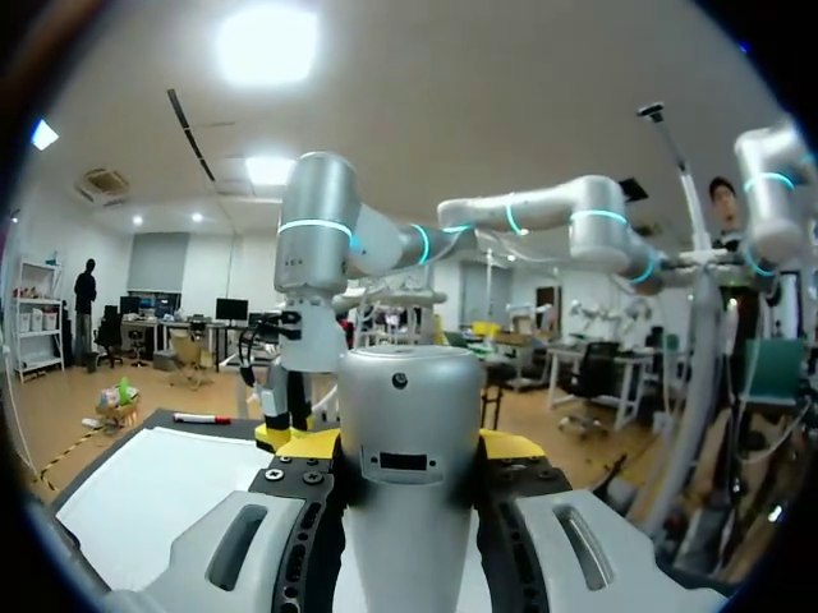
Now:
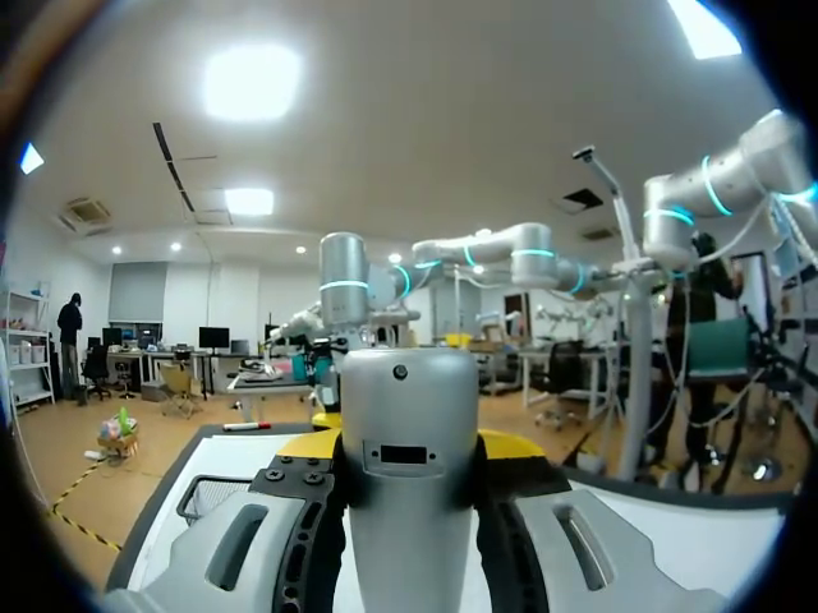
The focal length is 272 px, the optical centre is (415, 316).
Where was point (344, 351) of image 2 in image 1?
[295, 334]
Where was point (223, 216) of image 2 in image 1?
[244, 186]
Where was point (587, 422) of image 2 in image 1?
[614, 433]
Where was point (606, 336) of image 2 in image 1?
[638, 341]
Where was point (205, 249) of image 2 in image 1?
[226, 220]
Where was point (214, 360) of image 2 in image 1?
[230, 332]
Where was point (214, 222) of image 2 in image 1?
[235, 192]
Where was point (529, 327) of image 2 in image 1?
[560, 323]
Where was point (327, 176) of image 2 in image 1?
[354, 145]
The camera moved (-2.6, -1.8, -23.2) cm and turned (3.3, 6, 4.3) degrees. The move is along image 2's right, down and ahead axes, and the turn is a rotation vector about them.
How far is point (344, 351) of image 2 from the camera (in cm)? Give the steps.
Match in image 1: (295, 334)
Lens distortion: too large to triangulate
Depth ≈ 49.0 cm
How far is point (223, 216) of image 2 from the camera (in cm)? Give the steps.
Match in image 1: (244, 186)
Lens distortion: too large to triangulate
Depth ≈ 282.4 cm
